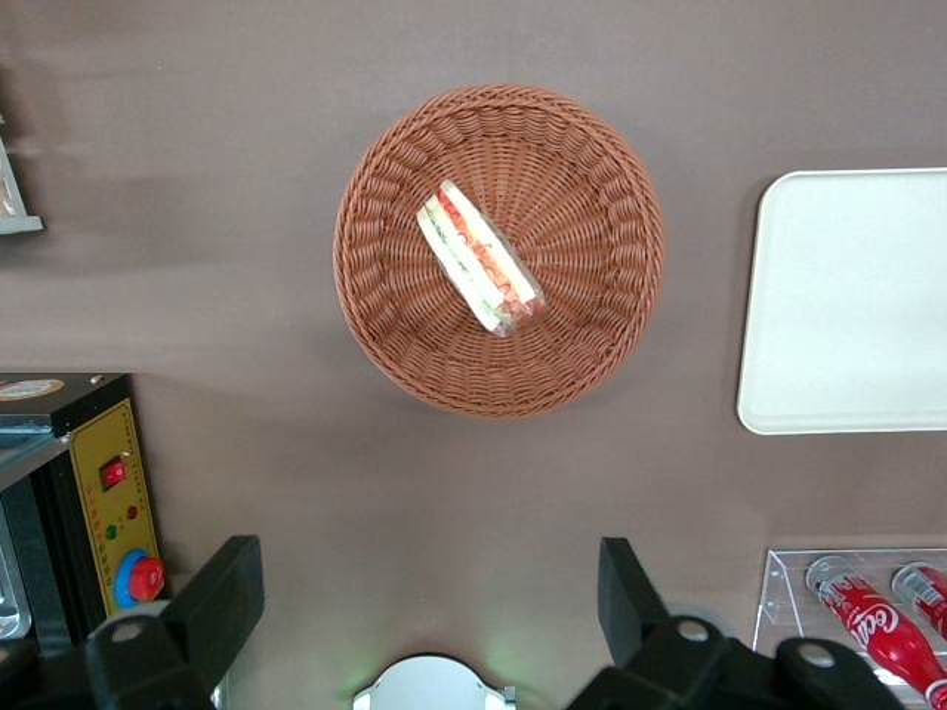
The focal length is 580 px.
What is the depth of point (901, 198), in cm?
54.3
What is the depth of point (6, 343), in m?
0.589
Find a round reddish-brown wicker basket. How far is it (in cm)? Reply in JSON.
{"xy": [594, 179], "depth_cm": 52.3}
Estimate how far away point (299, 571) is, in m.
0.666
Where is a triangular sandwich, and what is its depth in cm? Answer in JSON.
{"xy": [477, 256], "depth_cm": 47.0}
